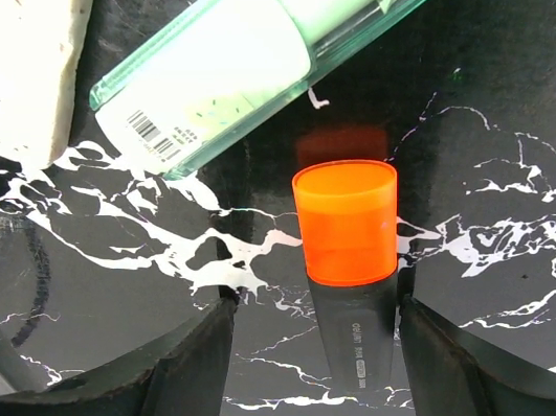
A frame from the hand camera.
Input: whats the distance gripper tips -> the red-capped black marker at (347, 248)
Output: Approximately 1.9 inches.
Input: Lateral offset, tool tip to the green stick at (242, 70)?
Output: 0.5 inches to the left.
Input: distance from camera to the green stick at (242, 70)?
Output: Approximately 3.2 inches.
Input: Report the depth value at the pale bar at (32, 70).
Output: Approximately 3.3 inches.
